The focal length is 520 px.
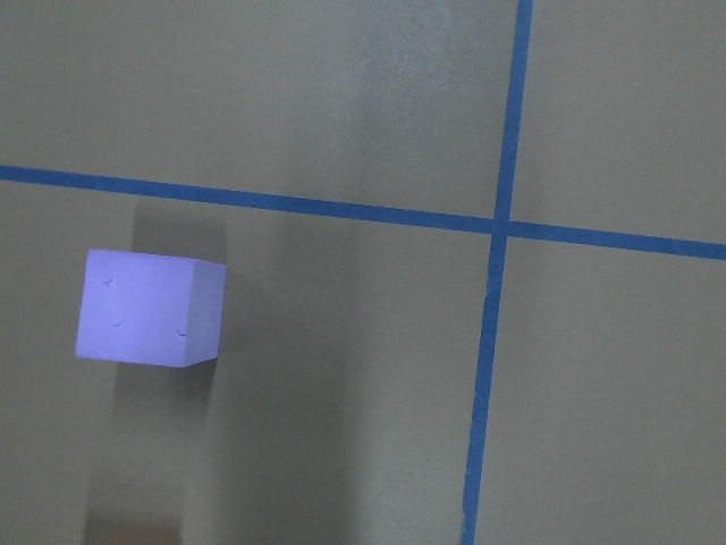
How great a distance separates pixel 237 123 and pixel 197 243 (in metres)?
0.085

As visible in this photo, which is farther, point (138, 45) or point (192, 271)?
point (138, 45)

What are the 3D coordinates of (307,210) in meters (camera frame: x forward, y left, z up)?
(0.348, 0.037, 0.040)

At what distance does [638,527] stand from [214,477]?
272mm

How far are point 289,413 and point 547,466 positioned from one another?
16.8cm

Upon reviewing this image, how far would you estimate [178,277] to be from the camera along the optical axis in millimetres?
287

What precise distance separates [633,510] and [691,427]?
2.53 inches

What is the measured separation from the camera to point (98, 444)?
0.344 meters

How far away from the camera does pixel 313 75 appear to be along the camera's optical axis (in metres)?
0.353

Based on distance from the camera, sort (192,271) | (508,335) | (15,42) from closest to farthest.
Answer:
(192,271) < (508,335) < (15,42)

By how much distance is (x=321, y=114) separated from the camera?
35.1 centimetres

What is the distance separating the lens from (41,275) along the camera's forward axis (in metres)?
0.352

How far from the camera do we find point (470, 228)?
344 millimetres

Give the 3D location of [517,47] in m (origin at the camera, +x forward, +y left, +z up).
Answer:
(0.349, -0.103, 0.149)

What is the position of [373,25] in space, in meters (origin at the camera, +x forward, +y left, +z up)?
(0.353, -0.007, 0.165)

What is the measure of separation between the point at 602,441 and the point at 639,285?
102 mm

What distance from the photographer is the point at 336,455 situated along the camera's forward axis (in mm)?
338

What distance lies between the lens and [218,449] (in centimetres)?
34.1

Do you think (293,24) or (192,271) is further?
(293,24)

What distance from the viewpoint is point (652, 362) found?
33.5 centimetres

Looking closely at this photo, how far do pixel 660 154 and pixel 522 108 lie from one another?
0.312ft

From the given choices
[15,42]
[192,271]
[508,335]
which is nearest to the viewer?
[192,271]
